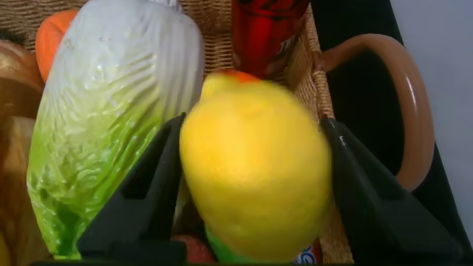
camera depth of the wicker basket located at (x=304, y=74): 213 millimetres.
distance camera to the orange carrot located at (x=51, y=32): 184 millimetres.
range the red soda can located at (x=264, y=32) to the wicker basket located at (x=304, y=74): 53 millimetres.
